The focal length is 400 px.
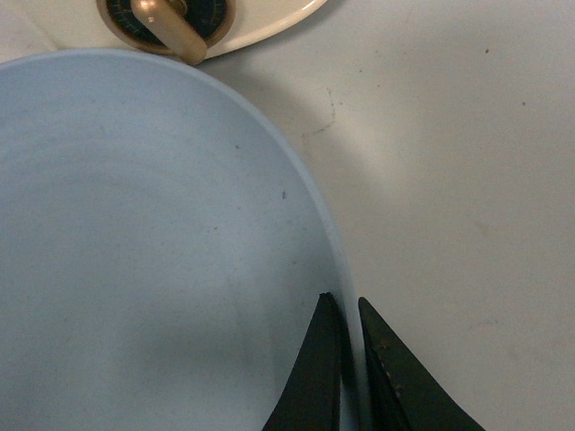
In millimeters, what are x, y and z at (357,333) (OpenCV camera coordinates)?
(15, 25, 83)

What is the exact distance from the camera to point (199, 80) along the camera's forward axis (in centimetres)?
12.6

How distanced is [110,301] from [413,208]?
10.7 cm

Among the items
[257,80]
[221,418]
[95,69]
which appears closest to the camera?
[221,418]

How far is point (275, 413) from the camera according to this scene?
0.217 ft

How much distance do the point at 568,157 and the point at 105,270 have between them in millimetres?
164

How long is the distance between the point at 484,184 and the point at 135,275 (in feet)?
0.405

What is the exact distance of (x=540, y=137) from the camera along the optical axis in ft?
0.468

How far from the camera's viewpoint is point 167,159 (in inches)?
5.45

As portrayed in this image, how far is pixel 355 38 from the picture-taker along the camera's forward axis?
0.164 meters

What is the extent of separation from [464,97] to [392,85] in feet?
0.091

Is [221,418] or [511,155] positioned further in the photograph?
[511,155]

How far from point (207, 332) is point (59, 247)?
6.4 centimetres

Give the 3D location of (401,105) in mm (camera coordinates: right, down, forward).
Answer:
(44, -43, 154)

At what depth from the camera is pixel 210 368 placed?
0.114 m

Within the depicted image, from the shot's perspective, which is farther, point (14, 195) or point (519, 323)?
point (14, 195)

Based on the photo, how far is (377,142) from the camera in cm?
15.1

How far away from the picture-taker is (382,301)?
13.4cm

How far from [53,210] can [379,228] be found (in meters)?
0.117

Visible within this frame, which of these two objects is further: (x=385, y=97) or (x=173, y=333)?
(x=385, y=97)

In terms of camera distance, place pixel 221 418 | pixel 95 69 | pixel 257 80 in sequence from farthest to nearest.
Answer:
pixel 257 80, pixel 95 69, pixel 221 418

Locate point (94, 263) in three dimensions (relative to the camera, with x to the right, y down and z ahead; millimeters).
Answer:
(-64, 16, 134)

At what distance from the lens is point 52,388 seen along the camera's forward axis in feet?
0.402
